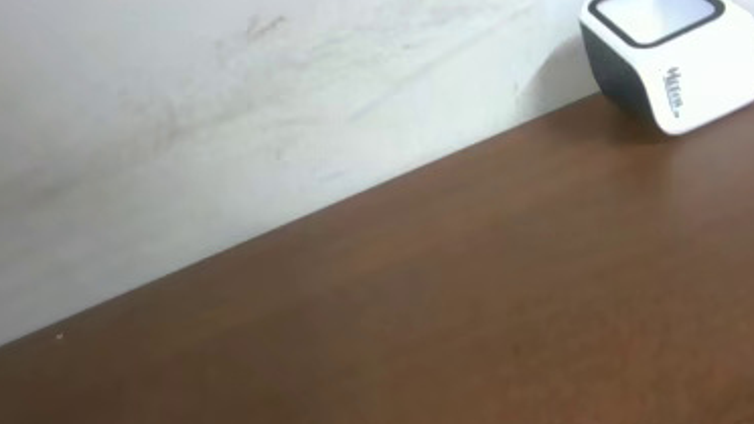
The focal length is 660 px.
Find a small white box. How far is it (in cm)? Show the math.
Location: (671, 39)
Edges: (599, 81), (751, 15)
Apparent span = √((751 − 599)² + (81 − 15)²) = 166 px
True span ≈ 11.9 cm
Distance from the camera = focal length × true span / apparent span = 660 × 11.9 / 166 = 47.3 cm
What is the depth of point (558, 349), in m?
0.35
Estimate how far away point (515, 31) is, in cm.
58.0
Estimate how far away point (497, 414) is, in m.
0.33
